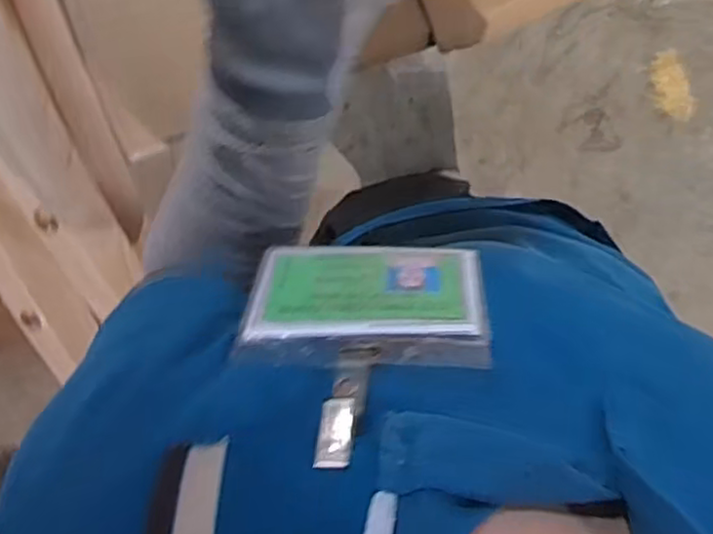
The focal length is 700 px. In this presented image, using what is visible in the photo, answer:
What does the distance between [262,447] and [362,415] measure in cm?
3.5

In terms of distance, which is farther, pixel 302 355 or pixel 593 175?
pixel 593 175

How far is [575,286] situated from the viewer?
0.332m

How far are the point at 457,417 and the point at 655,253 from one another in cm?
132.2

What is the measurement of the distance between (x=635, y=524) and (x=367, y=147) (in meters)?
1.209

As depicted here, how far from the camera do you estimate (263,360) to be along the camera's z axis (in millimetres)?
272

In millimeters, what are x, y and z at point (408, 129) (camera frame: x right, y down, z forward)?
(103, -274, 1392)

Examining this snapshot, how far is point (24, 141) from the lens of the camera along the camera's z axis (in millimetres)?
488

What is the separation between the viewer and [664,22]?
4.233 feet

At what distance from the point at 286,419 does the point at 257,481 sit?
24mm

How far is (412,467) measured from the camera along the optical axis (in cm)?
23.0

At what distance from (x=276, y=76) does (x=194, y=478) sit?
166 mm

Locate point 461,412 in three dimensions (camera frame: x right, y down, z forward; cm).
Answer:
(3.7, 5.1, 24.4)

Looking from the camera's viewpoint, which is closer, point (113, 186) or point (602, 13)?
point (113, 186)

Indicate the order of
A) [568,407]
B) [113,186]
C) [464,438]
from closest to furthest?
[464,438] < [568,407] < [113,186]

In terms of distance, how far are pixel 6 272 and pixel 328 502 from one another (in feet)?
1.496

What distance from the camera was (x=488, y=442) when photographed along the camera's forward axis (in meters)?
0.239

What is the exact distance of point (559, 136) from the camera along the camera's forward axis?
139.7 centimetres

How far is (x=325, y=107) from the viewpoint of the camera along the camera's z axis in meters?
0.326

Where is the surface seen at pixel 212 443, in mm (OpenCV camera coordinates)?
(-45, 56, 223)

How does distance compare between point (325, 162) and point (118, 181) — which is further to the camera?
point (325, 162)

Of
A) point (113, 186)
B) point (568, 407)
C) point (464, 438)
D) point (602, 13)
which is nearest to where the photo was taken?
point (464, 438)

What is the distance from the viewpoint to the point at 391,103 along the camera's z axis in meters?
1.397
